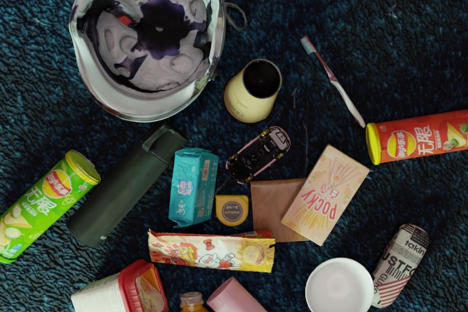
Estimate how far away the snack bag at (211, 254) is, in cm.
93.3
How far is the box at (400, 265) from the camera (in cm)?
98.1
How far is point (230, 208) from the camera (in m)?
0.949
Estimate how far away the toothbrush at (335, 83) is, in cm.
94.7
